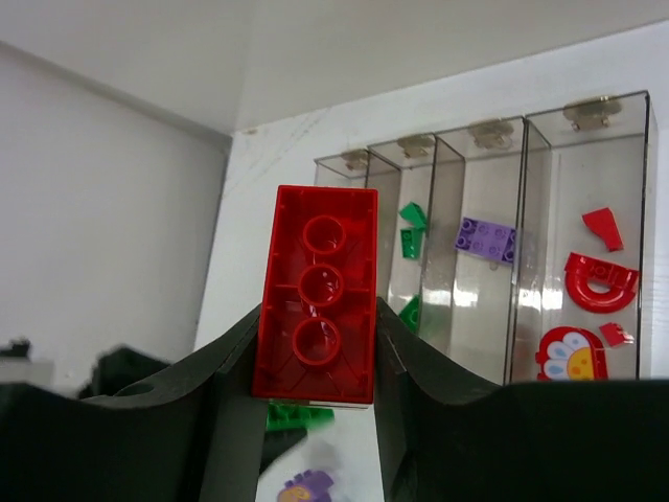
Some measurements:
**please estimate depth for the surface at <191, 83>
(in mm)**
566 millimeters

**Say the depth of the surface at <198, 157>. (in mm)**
799 millimeters

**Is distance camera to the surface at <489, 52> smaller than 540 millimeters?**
yes

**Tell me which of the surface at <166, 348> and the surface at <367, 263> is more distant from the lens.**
the surface at <166, 348>

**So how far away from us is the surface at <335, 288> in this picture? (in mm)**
123 millimeters

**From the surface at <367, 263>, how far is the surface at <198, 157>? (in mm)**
754 millimeters

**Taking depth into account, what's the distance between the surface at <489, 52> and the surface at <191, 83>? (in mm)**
389 millimeters

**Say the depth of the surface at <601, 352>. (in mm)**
294 millimeters

